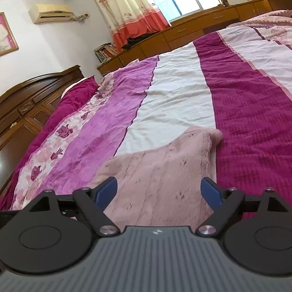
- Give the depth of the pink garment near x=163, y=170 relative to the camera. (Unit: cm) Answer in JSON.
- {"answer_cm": 23.0}
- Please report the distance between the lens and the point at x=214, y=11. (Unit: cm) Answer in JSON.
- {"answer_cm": 158.9}
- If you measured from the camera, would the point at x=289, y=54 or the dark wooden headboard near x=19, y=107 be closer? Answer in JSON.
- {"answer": "point at x=289, y=54"}
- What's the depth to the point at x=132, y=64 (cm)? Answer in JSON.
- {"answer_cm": 126.2}
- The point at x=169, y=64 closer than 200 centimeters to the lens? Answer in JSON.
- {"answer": true}
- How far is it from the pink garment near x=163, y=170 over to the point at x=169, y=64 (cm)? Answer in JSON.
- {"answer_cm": 85.5}
